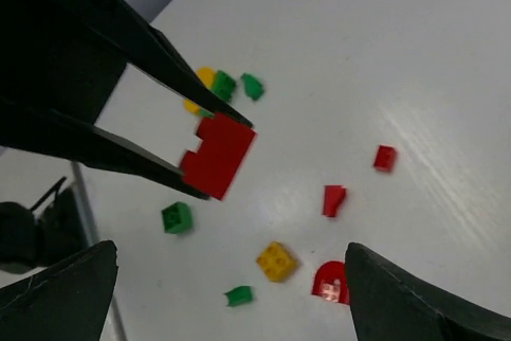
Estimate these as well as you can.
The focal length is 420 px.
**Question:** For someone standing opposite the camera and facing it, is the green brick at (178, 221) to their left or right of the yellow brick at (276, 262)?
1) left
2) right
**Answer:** 2

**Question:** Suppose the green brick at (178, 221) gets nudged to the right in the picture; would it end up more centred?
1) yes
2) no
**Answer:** 1

